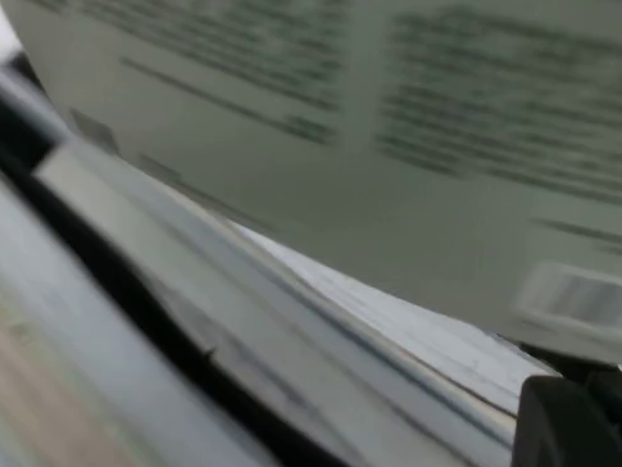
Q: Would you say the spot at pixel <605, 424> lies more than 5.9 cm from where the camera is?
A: Yes.
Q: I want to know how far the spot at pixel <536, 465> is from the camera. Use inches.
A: Roughly 4.2 in.
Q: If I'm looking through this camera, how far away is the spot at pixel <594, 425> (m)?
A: Roughly 0.097 m.
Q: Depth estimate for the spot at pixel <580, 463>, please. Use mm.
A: Roughly 89 mm.
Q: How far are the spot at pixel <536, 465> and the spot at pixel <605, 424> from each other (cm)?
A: Roughly 1.4 cm.
